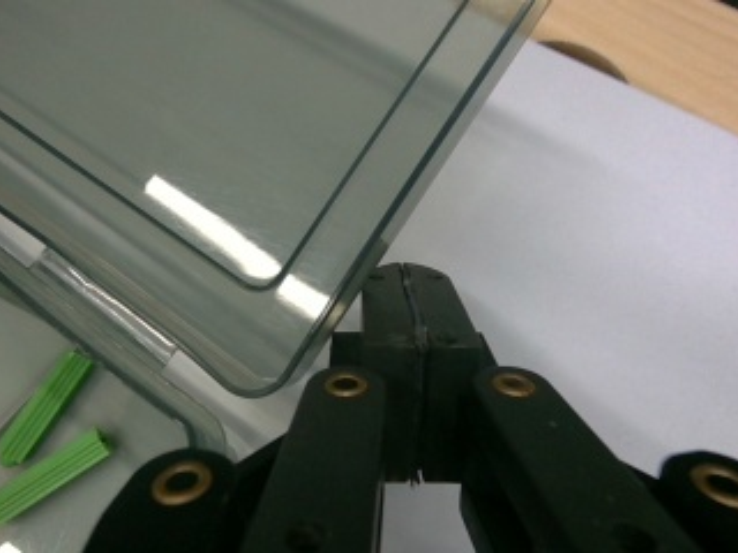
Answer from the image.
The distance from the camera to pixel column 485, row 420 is 66 mm.
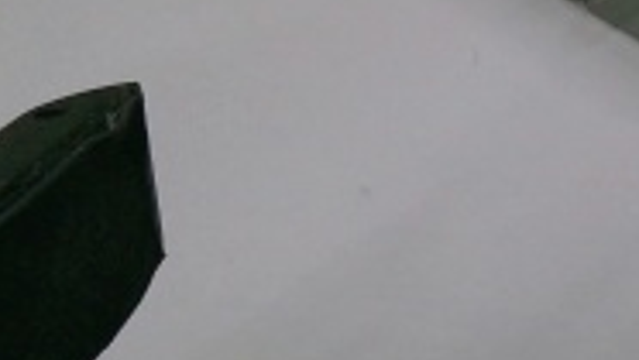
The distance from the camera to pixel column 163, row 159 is 244 mm.
